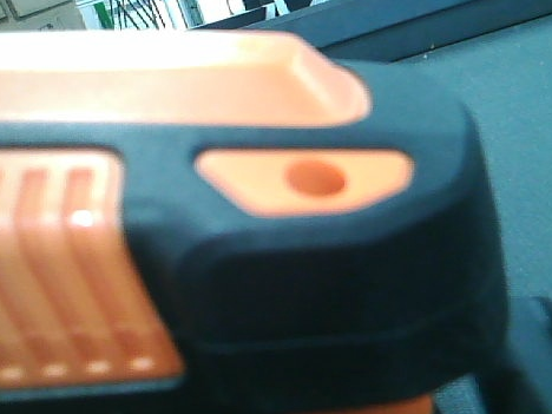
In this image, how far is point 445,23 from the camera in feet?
2.01

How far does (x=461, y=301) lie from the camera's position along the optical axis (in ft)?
0.20

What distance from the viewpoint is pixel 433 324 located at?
6.1 centimetres

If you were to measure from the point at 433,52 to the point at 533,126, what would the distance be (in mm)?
243

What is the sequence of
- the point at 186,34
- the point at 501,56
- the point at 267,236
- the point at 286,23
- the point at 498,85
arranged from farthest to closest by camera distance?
the point at 286,23
the point at 501,56
the point at 498,85
the point at 186,34
the point at 267,236

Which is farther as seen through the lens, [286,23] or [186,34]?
[286,23]

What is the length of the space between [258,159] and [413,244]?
1.8 centimetres

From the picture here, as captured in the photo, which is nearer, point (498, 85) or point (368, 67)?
point (368, 67)

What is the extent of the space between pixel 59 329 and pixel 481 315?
4.5cm

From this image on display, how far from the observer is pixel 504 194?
1.109 ft

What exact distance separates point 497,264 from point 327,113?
0.03m

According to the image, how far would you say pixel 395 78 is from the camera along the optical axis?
76 millimetres

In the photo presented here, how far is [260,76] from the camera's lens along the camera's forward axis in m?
0.07

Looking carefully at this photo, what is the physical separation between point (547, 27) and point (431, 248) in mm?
619

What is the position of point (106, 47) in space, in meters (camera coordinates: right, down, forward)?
(-0.021, -0.020, 0.074)

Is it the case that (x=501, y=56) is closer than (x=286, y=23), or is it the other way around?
(x=501, y=56)

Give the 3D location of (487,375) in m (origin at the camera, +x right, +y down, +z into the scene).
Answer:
(0.030, 0.024, 0.085)

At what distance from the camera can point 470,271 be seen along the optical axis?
0.06 m

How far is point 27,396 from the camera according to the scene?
0.07 metres

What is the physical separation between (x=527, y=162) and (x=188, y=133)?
0.34 meters

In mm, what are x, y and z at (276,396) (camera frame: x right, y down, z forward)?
(0, 20, 62)

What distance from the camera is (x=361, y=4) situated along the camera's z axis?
597mm

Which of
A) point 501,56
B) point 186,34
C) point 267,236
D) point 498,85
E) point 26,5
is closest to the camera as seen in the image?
point 267,236
